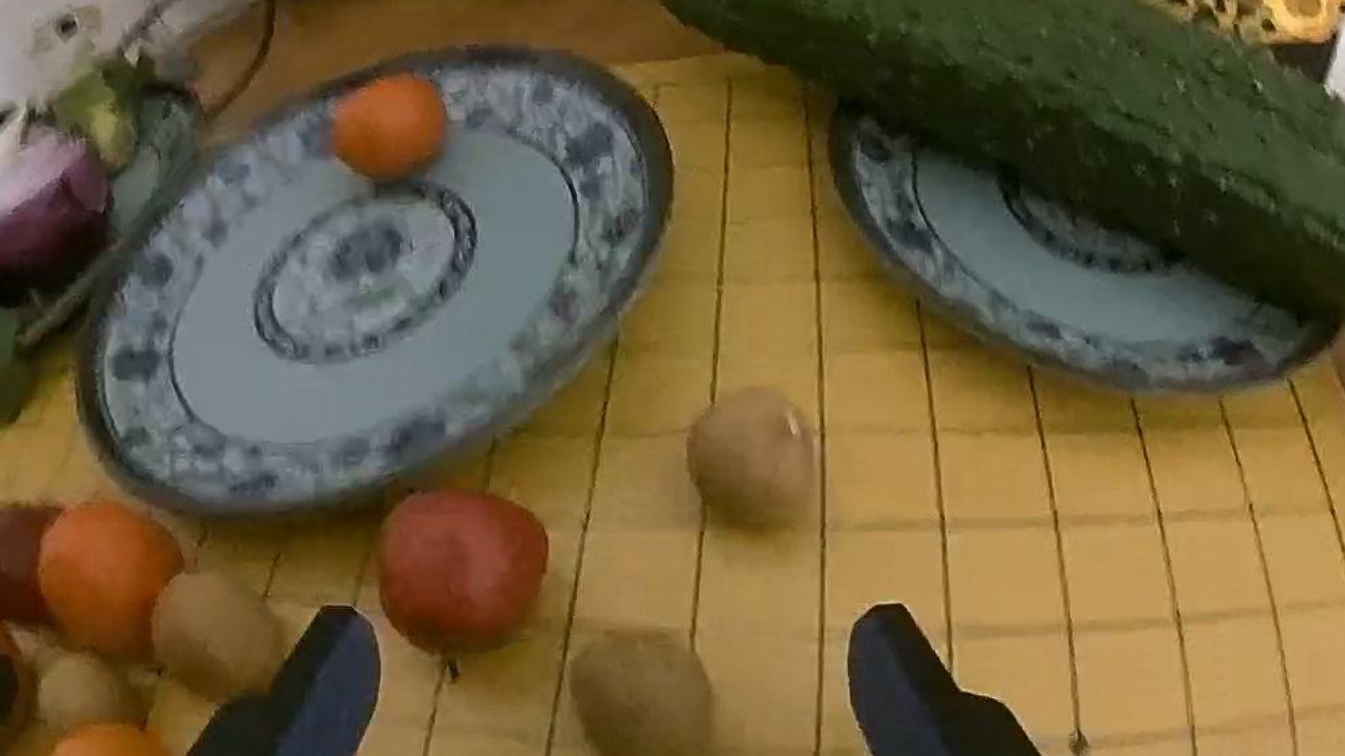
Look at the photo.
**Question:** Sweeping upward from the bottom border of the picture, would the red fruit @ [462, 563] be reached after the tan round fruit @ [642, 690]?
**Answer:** Yes.

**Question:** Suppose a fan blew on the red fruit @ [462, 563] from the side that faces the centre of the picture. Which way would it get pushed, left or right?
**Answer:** Left.

